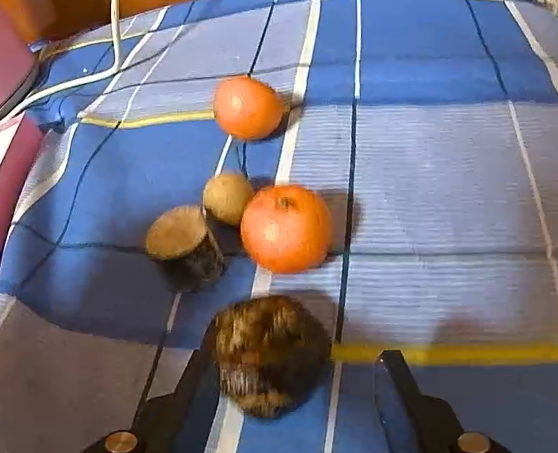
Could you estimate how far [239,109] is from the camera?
0.758ft

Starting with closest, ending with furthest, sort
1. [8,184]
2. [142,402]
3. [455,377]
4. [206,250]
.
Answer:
1. [455,377]
2. [142,402]
3. [206,250]
4. [8,184]

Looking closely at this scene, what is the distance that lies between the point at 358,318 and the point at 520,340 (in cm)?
6.7

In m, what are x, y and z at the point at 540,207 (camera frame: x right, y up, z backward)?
(0.124, 0.010, -0.178)

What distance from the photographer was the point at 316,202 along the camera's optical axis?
176 mm

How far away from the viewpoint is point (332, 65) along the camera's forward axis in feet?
0.920

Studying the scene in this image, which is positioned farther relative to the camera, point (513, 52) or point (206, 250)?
point (513, 52)

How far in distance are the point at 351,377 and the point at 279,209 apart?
72 mm

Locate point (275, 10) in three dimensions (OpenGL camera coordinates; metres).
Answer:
(-0.005, 0.193, -0.350)

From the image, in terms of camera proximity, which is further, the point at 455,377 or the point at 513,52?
the point at 513,52

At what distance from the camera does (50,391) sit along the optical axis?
0.172 meters

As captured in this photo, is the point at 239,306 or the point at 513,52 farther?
the point at 513,52

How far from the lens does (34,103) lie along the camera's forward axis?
362 millimetres

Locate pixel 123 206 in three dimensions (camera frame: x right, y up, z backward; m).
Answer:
(-0.091, 0.012, -0.242)

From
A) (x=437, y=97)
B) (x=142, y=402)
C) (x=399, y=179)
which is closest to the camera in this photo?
(x=142, y=402)

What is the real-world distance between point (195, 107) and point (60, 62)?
242 mm

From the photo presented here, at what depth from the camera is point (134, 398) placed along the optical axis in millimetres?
167

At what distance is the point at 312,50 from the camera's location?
0.979 feet

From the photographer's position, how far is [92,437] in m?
0.157

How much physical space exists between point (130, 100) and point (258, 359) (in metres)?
0.250

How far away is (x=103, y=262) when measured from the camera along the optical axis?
21.9cm

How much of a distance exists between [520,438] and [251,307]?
11.3 centimetres

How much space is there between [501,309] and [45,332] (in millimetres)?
214
